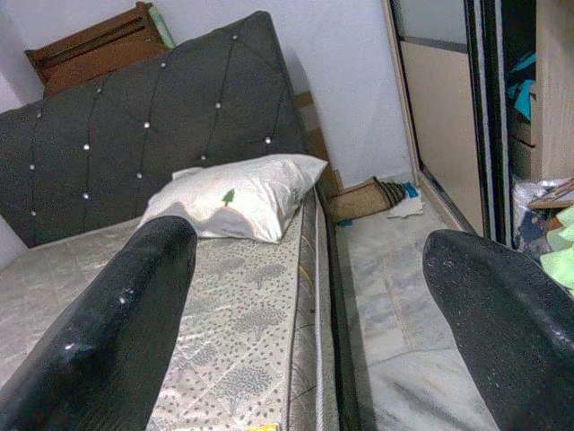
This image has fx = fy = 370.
the point at 144,290/the point at 522,149 farther from lens: The point at 522,149
further back: the point at 95,258 or the point at 508,127: The point at 95,258
direct distance the point at 522,149–the point at 212,311: 0.901 m
the point at 193,194 camera depth: 1.117 m
